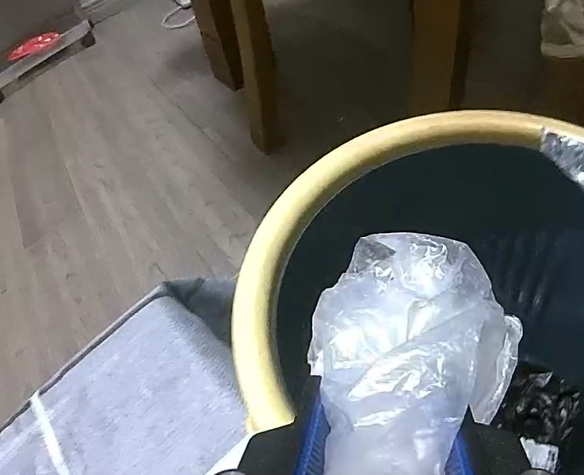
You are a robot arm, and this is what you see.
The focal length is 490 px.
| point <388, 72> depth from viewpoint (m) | 0.816 |
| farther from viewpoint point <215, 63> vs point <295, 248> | point <215, 63> |
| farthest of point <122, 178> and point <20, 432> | point <122, 178> |
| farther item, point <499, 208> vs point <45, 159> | point <45, 159> |
